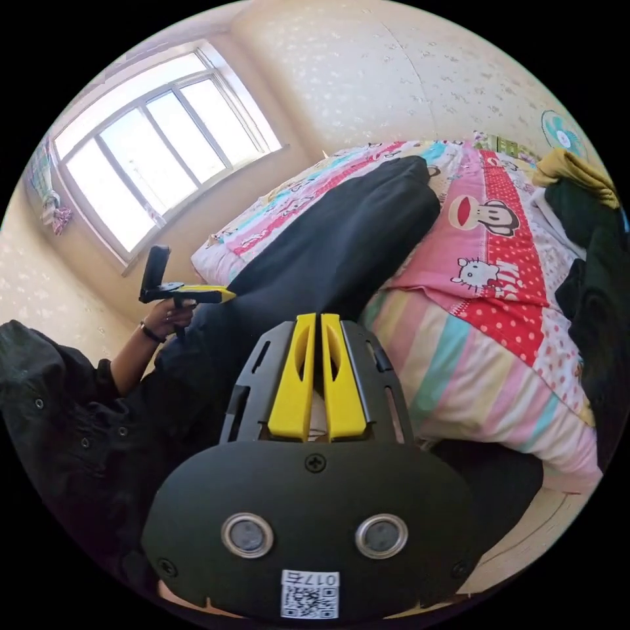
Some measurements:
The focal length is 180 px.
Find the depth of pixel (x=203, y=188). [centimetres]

roughly 116.6 centimetres

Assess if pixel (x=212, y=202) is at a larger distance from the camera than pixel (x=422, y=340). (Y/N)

Y

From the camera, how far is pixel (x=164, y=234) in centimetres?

roughly 108.3 centimetres

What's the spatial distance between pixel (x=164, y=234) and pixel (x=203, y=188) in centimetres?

roughly 52.6 centimetres

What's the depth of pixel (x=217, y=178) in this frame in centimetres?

roughly 121.4 centimetres

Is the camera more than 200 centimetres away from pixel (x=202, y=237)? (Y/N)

N

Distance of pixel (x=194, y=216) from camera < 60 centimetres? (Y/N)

N

